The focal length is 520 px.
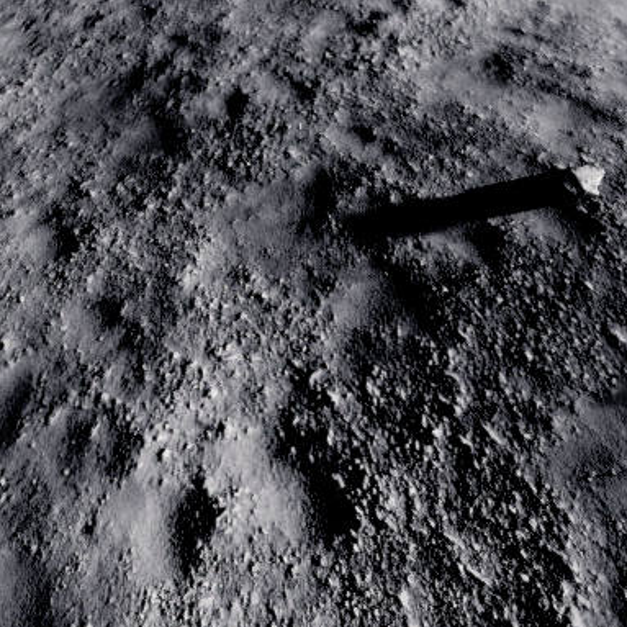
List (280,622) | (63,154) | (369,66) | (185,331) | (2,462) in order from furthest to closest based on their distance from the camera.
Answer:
(369,66) → (63,154) → (185,331) → (2,462) → (280,622)

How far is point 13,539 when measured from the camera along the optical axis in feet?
12.7

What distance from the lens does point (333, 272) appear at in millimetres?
5671

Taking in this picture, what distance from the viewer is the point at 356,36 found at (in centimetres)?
856

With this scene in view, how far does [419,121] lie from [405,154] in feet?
2.52

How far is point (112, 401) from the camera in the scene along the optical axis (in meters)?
4.57

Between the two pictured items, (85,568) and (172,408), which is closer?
(85,568)

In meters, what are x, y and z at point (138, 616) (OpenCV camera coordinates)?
(-1.16, 1.95, 3.58)

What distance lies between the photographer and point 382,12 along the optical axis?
9055 mm

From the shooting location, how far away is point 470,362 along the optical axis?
16.7 ft

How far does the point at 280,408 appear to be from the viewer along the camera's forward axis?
183 inches

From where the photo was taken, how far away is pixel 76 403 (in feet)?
15.0

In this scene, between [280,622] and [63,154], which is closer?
[280,622]

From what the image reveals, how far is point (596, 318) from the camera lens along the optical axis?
211 inches

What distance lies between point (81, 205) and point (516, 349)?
519 cm

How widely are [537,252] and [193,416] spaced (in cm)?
392

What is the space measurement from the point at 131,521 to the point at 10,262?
344cm

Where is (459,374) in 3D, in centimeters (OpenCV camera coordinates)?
(127, 50, 501)

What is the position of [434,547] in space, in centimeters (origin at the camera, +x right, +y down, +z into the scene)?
(82, 162, 409)

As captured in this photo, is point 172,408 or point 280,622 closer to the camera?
point 280,622

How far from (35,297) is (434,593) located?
4519 millimetres

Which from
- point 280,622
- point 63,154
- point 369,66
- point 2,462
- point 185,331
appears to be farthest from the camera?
point 369,66

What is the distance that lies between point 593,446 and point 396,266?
90.3 inches
